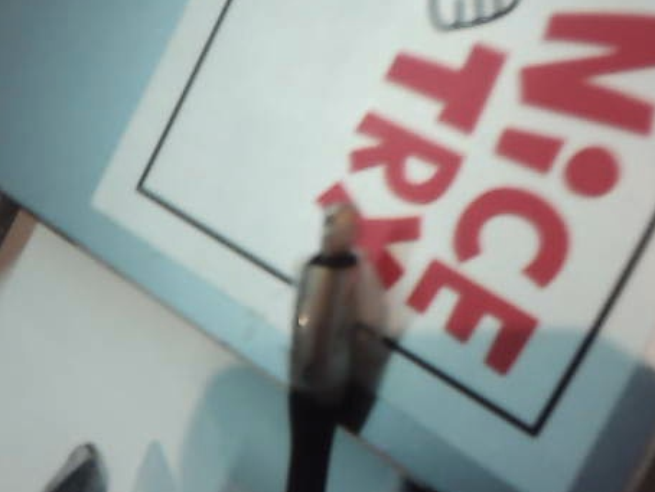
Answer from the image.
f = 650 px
<question>Report the depth value at the surface at [196, 417]. In millimetres, please. Leave out the unit.</question>
<answer>127</answer>
<question>So how far away from us is the surface at [41, 113] in this picture? In millimetres, please. Leave out the unit.</question>
<answer>128</answer>
<question>How far is the surface at [504, 396] from where the picture was taken? In millimetres, please. Leave out the unit.</question>
<answer>85</answer>
<question>200 millimetres: is the surface at [489, 127] farther than that from the camera? True or false?</question>
<answer>False</answer>
<question>please estimate depth for the surface at [534, 312]
In millimetres, please. Leave out the unit.</question>
<answer>85</answer>
<question>140 millimetres — is the surface at [639, 269] closer than that to the camera? True or false?</question>
<answer>True</answer>
<question>From this vantage point, how far off is the surface at [556, 136]? In millimetres, please. Leave out the unit.</question>
<answer>87</answer>
